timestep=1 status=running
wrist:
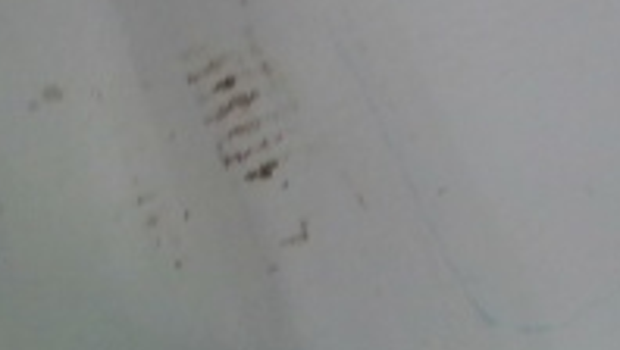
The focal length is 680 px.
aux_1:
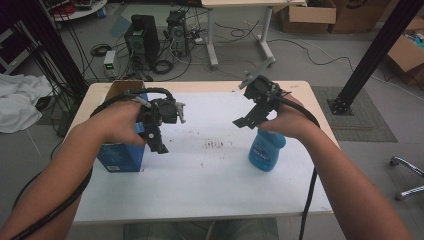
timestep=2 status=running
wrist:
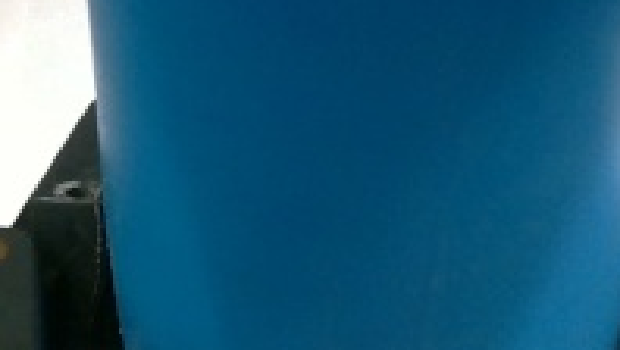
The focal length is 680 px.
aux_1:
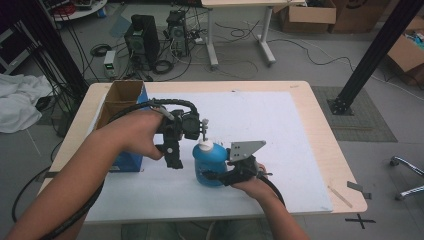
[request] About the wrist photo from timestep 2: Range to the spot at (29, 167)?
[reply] Approximately 22.4 cm.
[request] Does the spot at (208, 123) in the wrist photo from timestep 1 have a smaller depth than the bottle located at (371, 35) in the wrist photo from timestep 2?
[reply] No.
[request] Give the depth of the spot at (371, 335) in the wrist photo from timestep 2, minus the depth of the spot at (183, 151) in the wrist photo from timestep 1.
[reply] -24.5 cm.
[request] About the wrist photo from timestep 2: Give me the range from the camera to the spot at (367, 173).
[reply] Approximately 5.4 cm.
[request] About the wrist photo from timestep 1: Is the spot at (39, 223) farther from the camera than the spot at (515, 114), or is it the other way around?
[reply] The spot at (515, 114).
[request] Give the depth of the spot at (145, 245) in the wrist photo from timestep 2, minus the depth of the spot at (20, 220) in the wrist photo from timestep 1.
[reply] -22.3 cm.
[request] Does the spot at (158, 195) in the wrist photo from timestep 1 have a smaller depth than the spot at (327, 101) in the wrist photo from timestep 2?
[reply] No.
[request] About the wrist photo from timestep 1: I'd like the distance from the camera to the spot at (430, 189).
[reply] Approximately 32.7 cm.
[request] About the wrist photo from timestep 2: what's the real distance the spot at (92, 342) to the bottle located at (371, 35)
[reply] Approximately 5.1 cm.
